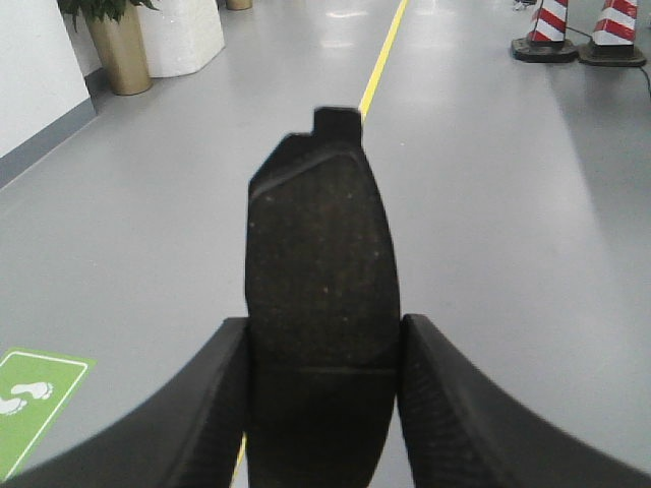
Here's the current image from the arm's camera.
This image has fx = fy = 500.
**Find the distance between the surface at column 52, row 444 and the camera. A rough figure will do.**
~1.2 metres

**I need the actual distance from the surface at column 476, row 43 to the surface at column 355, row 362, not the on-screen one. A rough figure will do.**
~3.8 metres

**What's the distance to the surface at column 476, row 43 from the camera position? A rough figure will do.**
~3.5 metres

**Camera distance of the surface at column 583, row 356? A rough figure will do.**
~1.4 metres

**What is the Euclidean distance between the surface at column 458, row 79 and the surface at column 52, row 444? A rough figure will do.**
~2.7 metres

